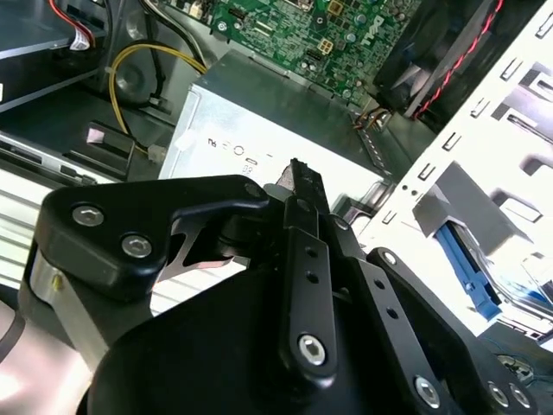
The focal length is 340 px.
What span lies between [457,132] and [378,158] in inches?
2.64

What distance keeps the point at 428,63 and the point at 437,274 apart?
345mm

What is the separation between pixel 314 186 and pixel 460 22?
0.139 meters

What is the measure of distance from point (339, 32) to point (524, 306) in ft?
0.951

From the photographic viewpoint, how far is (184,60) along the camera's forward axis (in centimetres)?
30.2

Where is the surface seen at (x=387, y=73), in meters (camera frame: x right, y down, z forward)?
(0.085, -0.100, 0.259)

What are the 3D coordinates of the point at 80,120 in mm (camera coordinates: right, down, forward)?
(-169, -73, 295)

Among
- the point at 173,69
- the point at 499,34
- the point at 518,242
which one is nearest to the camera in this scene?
the point at 499,34

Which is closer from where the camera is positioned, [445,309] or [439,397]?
[439,397]

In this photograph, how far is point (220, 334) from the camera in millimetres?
69

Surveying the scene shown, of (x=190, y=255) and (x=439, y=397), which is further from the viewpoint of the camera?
(x=190, y=255)

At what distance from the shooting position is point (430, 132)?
215mm

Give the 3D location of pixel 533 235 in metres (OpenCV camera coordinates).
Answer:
(0.329, 0.039, 0.432)

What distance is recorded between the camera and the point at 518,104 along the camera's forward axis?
338mm

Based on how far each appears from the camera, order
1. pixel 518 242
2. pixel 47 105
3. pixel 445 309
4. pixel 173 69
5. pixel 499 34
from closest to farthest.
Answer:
1. pixel 445 309
2. pixel 499 34
3. pixel 518 242
4. pixel 47 105
5. pixel 173 69

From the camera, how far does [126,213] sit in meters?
0.084

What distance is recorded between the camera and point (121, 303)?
7.5 cm

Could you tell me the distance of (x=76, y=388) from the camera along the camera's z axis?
0.396 metres

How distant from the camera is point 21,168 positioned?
219 millimetres

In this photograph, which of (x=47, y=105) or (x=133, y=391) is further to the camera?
(x=47, y=105)

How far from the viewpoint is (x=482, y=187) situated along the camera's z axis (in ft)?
1.279

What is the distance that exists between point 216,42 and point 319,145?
0.592ft

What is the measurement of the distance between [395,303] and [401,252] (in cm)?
38.9
